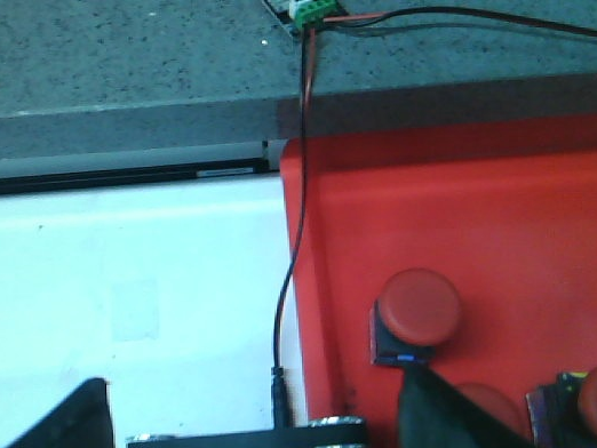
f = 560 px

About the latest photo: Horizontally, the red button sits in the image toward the right.
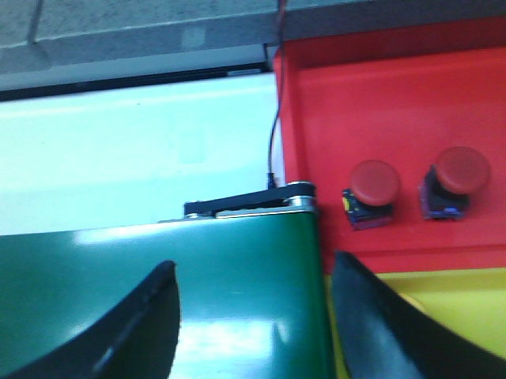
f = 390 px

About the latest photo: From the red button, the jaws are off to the left as seen in the photo.
